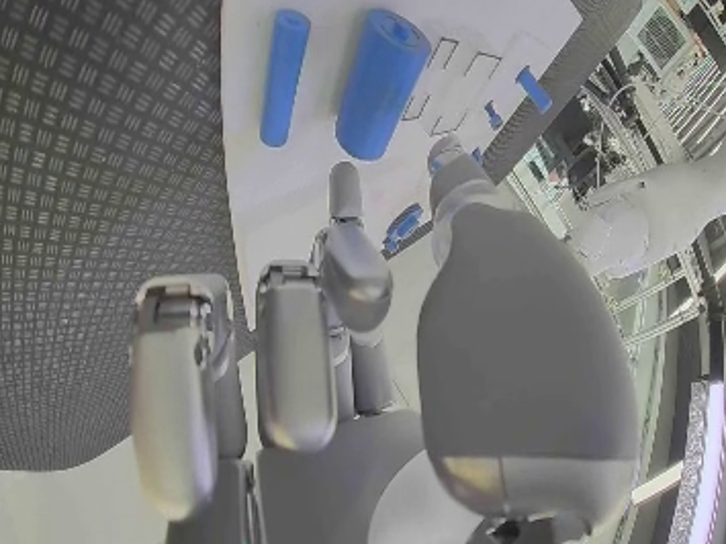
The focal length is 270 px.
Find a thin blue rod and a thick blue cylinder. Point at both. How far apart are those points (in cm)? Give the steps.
Thin blue rod: at (285, 76), depth ≈ 9.6 cm
Thick blue cylinder: at (381, 80), depth ≈ 12.2 cm
Gap in the image plane ≈ 3.8 cm
Depth gap = 12.2 − 9.6 = 2.6 cm
Distance = √(gap in the image plane² + depth gap²) = √(3.8² + 2.6²) = 4.6 cm
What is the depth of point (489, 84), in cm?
24.2
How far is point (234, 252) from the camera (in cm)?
19.5
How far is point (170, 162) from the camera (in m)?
0.103
